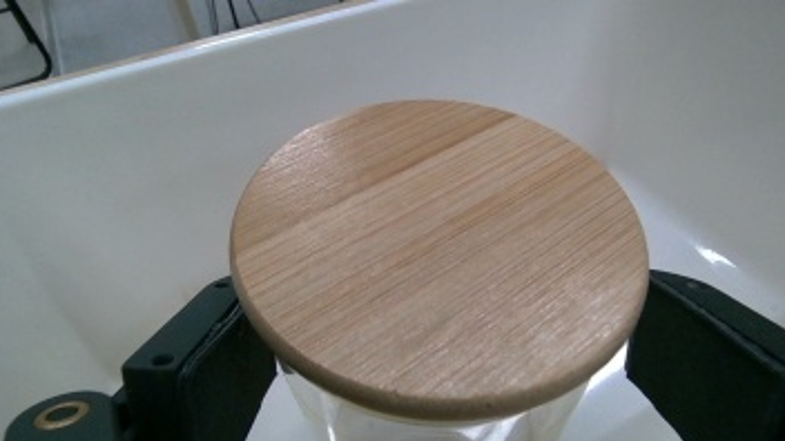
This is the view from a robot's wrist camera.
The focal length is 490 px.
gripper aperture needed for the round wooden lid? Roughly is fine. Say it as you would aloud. six centimetres
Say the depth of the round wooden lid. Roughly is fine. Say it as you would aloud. seven centimetres
